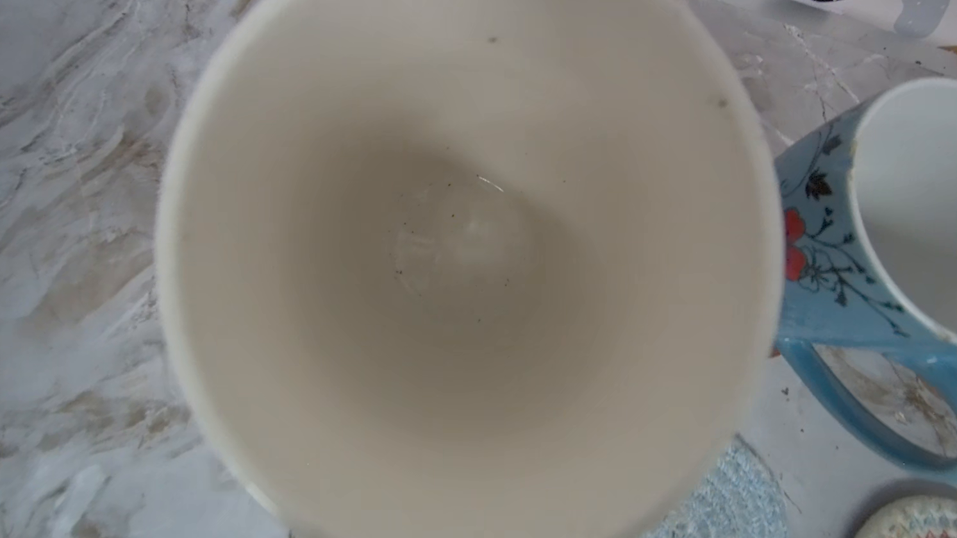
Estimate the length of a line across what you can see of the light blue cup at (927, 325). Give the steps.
Actual span ≈ 12.2 cm
Edge pixels: (927, 79), (927, 476)
Span in pixels = 476 - 79 = 397 px
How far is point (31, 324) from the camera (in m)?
0.205
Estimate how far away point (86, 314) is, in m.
0.208
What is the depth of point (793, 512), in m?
0.215
